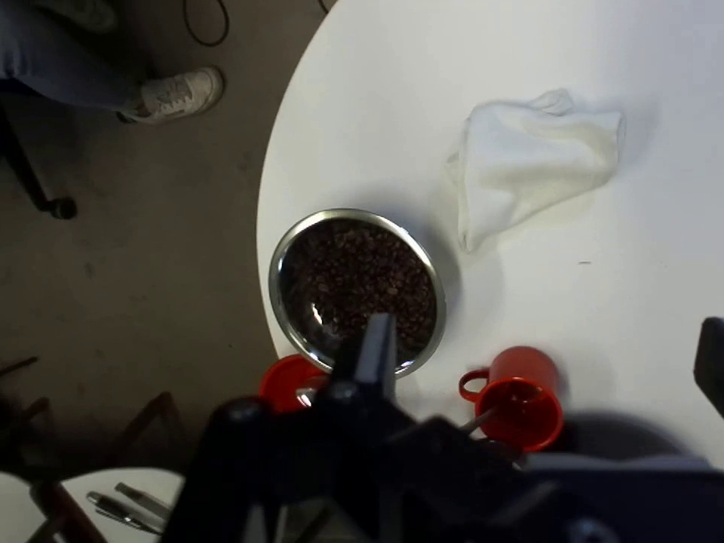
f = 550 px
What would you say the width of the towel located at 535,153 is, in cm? Something like 15.5 centimetres.
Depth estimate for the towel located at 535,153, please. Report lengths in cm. Its depth is about 53.8 centimetres.
